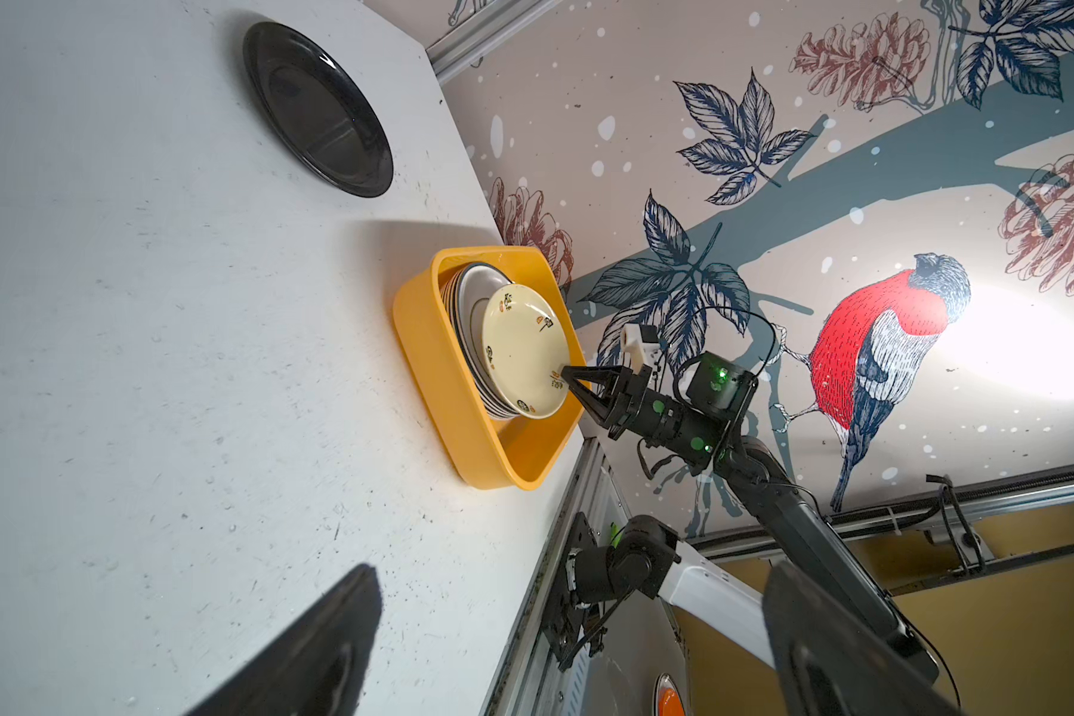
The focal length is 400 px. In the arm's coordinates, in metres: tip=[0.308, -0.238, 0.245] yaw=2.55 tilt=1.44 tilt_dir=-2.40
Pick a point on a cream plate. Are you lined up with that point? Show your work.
Cream plate: pixel (522, 334)
Spot straight below the gripper: (71, 696)
Error right in the picture ≈ 0.165 m
Error up in the picture ≈ 0.343 m
Picture right, in the arm's axes = (cos(yaw), sin(yaw)) = (cos(2.55), sin(2.55)) = (-0.830, 0.558)
Picture up, in the arm's axes = (-sin(yaw), cos(yaw)) = (-0.558, -0.830)
Move = error right * picture right + error up * picture up = 0.165 * (-0.830, 0.558) + 0.343 * (-0.558, -0.830) = (-0.328, -0.193) m
New position = tip + move = (0.308, -0.238) + (-0.328, -0.193) = (-0.020, -0.431) m
Distance to move = sqrt((-0.328)^2 + (-0.193)^2) = 0.381 m
Lined up (within 0.02 m)? 0.381 >= 0.02, so no
